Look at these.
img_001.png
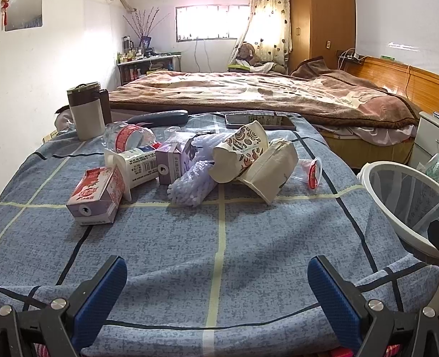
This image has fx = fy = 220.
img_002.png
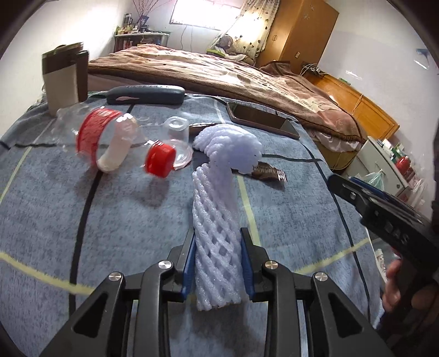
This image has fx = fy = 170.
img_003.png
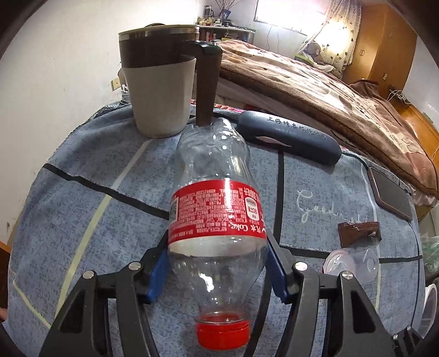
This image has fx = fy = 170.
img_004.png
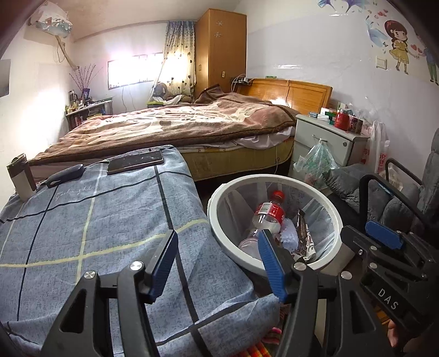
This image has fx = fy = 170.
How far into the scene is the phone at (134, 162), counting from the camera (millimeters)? 406 millimetres
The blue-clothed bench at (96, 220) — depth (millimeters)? 240 millimetres
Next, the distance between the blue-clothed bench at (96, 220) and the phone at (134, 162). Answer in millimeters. 208 millimetres
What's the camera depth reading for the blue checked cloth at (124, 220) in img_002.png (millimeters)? 123 millimetres
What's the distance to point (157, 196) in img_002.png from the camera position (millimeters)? 147 millimetres
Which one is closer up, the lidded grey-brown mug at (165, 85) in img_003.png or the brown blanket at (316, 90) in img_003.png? the lidded grey-brown mug
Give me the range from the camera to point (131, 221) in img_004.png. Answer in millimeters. 245 millimetres
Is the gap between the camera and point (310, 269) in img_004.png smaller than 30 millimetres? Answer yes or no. no
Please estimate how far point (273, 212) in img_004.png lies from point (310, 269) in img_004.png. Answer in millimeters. 238 millimetres
